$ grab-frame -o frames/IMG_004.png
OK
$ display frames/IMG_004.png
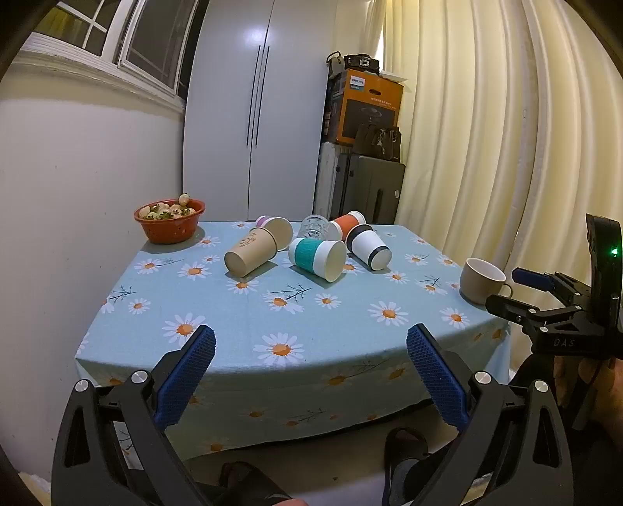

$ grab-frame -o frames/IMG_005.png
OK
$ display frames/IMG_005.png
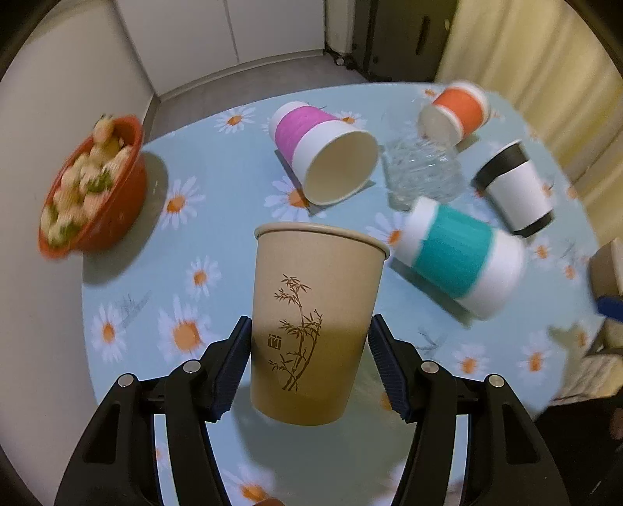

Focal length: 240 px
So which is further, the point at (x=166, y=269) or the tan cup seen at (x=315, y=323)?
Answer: The point at (x=166, y=269).
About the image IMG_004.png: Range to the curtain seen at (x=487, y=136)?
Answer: Around 0.784 meters.
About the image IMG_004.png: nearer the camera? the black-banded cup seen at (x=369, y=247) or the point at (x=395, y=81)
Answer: The black-banded cup seen at (x=369, y=247).
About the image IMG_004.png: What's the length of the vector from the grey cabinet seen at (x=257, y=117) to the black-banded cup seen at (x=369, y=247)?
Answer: Around 1.466 meters.
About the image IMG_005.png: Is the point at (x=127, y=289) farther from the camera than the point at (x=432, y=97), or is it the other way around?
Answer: The point at (x=432, y=97).
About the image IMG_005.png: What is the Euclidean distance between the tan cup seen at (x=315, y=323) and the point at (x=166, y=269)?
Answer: Around 0.176 meters.
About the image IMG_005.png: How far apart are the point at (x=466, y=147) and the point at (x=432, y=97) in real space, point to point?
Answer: Around 0.122 meters.
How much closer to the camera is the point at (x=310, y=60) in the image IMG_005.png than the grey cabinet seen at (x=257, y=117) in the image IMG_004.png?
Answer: 0.390 meters.
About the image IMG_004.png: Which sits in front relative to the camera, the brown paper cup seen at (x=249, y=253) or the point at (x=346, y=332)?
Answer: The point at (x=346, y=332).
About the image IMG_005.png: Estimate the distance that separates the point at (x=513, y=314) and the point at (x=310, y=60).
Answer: Around 1.537 meters.
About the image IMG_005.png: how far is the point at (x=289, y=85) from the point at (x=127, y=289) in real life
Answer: Around 1.188 meters.
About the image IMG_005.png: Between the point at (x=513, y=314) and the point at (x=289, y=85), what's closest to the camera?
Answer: The point at (x=513, y=314).
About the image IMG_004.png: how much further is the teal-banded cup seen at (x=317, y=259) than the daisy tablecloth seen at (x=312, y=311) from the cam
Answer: Around 0.058 meters.
